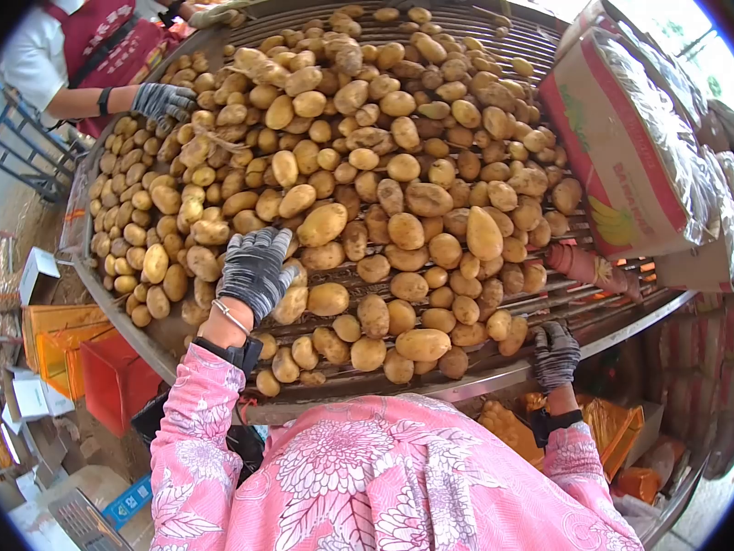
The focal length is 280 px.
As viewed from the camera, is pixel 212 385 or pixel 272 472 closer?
pixel 272 472

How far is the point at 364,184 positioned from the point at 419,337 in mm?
237

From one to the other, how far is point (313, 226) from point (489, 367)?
1.172 feet

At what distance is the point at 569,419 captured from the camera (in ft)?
0.977

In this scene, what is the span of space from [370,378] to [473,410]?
1.068 meters

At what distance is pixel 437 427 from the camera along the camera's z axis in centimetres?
22.7

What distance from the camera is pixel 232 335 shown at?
0.288 meters

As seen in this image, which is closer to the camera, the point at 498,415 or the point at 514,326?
the point at 514,326

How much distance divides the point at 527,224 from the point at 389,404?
34.4 cm

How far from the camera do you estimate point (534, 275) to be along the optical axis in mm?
405

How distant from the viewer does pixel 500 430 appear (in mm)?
1102

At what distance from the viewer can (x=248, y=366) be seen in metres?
0.338

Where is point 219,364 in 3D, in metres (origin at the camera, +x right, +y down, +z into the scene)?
(-0.163, 0.098, 0.270)

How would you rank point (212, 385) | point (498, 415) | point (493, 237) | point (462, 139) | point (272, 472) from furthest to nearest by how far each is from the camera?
point (498, 415), point (462, 139), point (493, 237), point (212, 385), point (272, 472)

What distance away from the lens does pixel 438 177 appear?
0.402 m

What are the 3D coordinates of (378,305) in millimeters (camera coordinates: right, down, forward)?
(16, 42, 399)

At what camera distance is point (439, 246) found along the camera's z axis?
0.396 metres

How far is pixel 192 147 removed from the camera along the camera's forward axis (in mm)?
370

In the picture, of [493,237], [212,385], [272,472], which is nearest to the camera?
[272,472]

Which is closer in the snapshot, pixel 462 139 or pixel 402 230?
pixel 402 230

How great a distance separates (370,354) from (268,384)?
0.558 ft

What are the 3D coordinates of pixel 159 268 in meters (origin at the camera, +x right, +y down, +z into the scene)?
(-0.353, -0.014, 0.384)

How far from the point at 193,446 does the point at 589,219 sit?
2.442 feet
